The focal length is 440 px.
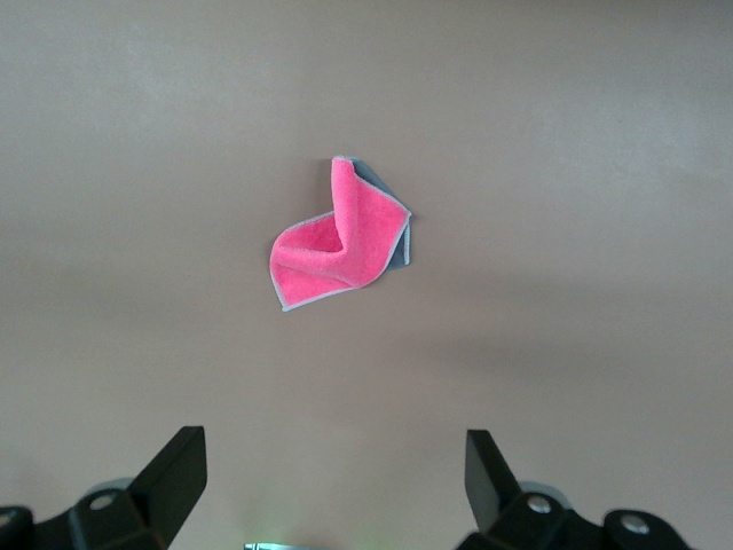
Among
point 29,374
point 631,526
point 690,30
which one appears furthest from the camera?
point 29,374

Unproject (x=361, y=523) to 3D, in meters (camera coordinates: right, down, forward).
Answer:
(-0.012, 0.371, 0.664)

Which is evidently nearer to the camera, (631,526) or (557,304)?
(631,526)

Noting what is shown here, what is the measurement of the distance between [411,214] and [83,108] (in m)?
0.41

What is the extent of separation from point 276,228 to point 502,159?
11.46 inches

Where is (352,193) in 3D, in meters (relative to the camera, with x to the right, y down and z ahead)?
(-0.020, -0.095, 0.503)

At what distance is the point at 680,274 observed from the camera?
57.9 centimetres

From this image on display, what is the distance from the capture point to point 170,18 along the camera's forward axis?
494 millimetres

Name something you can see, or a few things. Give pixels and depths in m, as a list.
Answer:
- towel [339,240]: 0.557 m

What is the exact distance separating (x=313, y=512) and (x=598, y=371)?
0.46m

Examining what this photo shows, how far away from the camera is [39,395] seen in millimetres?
602

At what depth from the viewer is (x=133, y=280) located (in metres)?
0.57

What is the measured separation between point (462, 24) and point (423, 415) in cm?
49.8

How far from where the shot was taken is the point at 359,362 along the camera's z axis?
60.1 centimetres

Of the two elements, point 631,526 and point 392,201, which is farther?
point 392,201

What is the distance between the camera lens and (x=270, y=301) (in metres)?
0.58

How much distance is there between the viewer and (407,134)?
532 mm

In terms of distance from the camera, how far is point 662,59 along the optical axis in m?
0.52
